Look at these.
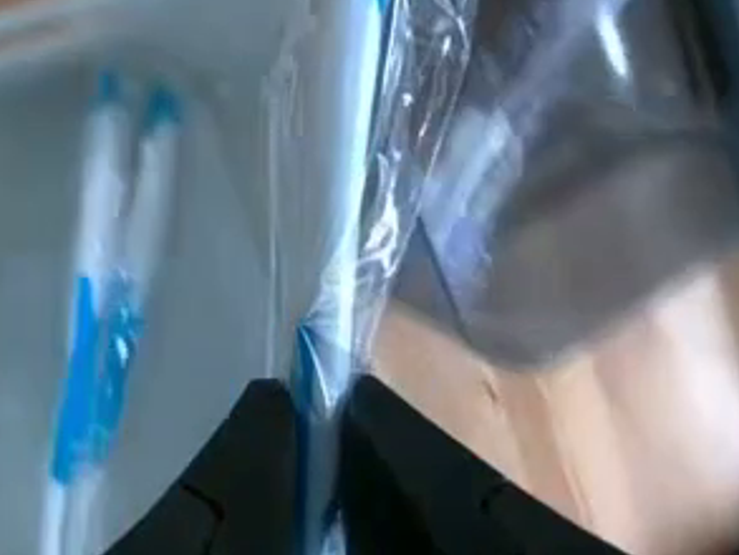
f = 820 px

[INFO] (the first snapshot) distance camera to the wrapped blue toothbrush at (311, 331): 99 mm
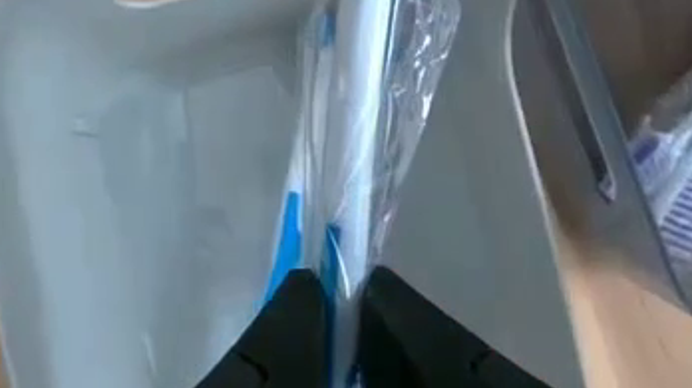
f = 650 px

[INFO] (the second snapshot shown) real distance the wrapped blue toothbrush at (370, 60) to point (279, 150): 124 mm
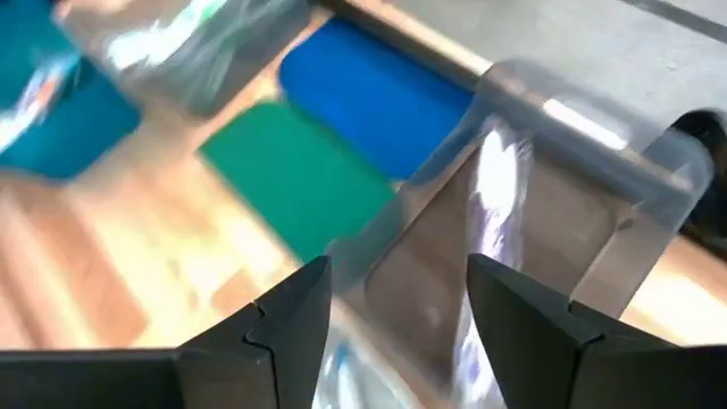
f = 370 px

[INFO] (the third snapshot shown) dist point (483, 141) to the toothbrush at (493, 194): 46 mm
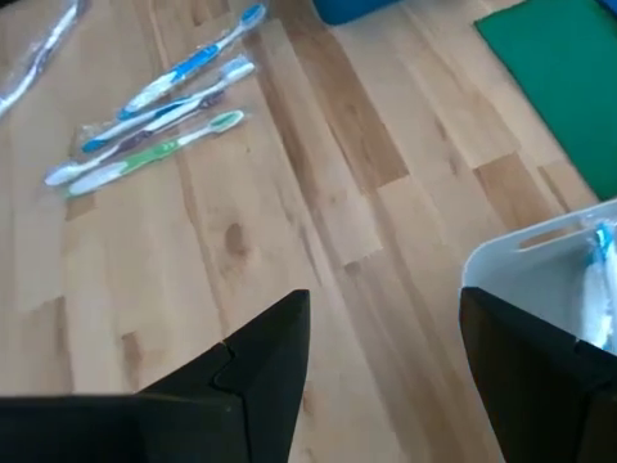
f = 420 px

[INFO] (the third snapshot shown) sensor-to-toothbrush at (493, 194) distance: 266 mm
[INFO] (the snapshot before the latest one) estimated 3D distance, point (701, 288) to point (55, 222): 527 mm
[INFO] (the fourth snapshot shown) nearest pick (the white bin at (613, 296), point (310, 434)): The white bin at (613, 296)
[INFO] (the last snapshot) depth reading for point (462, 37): 365 mm
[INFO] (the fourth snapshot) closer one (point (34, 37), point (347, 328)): Point (347, 328)
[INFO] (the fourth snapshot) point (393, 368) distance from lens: 280 mm
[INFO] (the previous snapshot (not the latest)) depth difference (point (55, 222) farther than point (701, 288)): 99 mm
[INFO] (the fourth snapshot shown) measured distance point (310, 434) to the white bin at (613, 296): 205 mm
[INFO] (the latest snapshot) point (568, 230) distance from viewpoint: 277 mm
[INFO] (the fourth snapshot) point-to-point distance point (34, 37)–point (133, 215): 310 mm
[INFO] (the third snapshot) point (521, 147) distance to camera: 272 mm
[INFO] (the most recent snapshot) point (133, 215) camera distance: 390 mm
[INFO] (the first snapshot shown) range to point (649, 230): 352 mm
